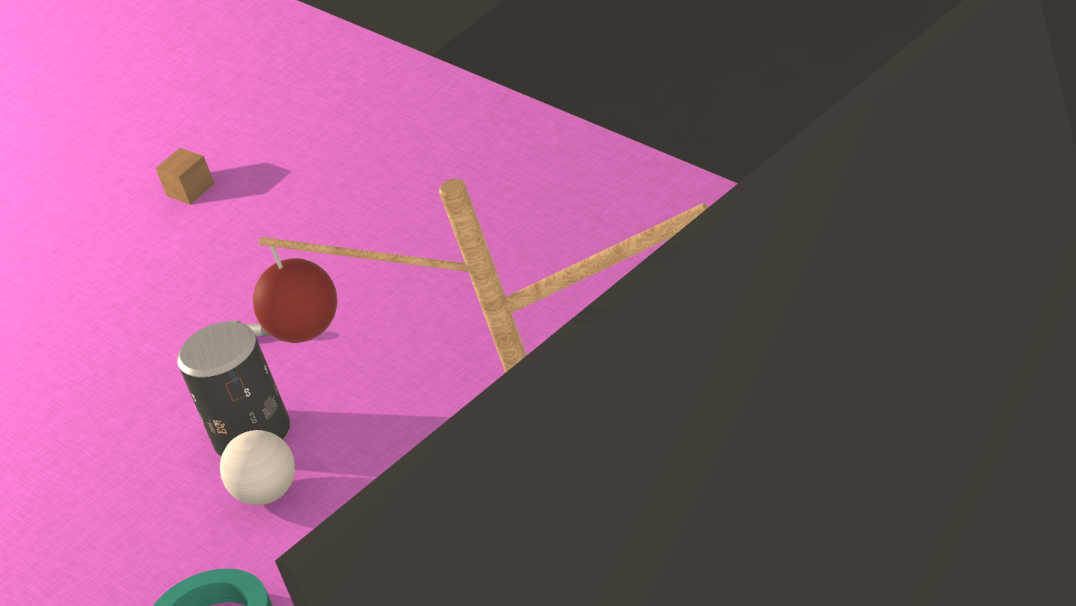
the can at x=231, y=384 distance from the block at x=185, y=176: 0.44 m
the block at x=185, y=176 camera depth: 3.89 m
depth at point x=526, y=544: 2.95 m
